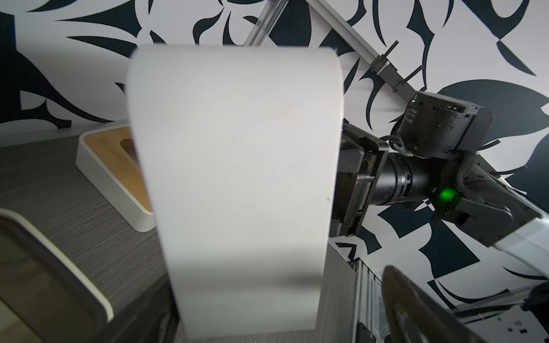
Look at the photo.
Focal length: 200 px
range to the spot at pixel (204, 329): 8.8 centimeters
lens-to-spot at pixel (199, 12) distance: 45.0 centimeters
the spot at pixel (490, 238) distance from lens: 21.8 centimeters
